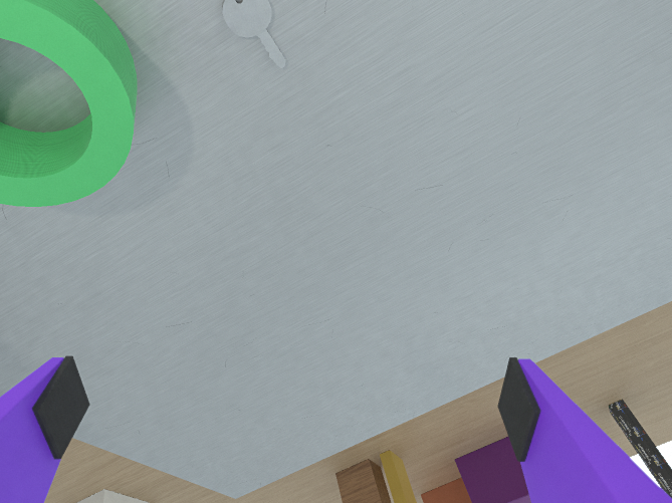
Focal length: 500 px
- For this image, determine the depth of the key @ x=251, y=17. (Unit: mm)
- 283 millimeters
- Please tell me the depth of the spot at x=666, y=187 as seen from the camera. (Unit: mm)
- 480 millimeters
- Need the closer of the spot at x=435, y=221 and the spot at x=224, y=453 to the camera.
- The spot at x=435, y=221
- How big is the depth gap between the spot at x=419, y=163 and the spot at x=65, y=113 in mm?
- 91 millimeters
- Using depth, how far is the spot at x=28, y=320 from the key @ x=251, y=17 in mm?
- 304 millimeters
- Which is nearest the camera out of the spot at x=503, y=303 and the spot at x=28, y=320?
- The spot at x=28, y=320
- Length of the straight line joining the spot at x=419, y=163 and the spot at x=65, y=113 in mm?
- 244 millimeters
